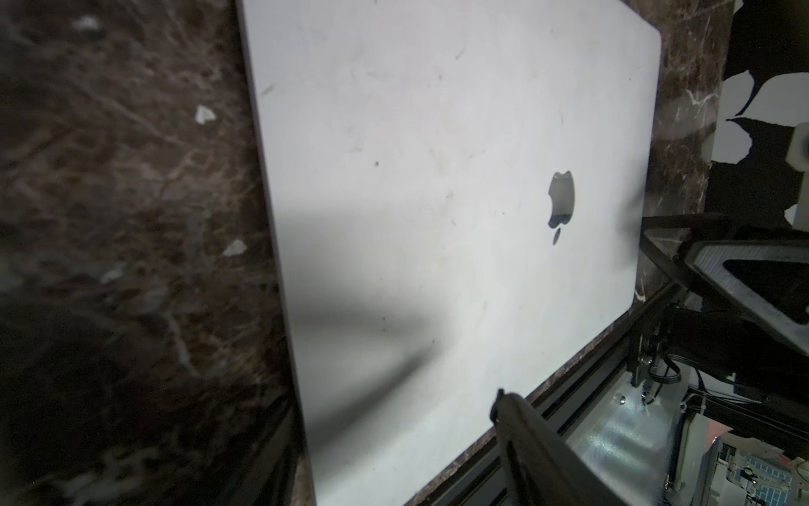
The gripper needs to line up with the lid seen at <437, 220>; what side-to-side move does that take? Answer in centimeters. Tell me briefly.
Best guess: 1.5 cm to the right.
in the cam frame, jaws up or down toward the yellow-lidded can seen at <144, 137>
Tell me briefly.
I can't find the yellow-lidded can in this picture.
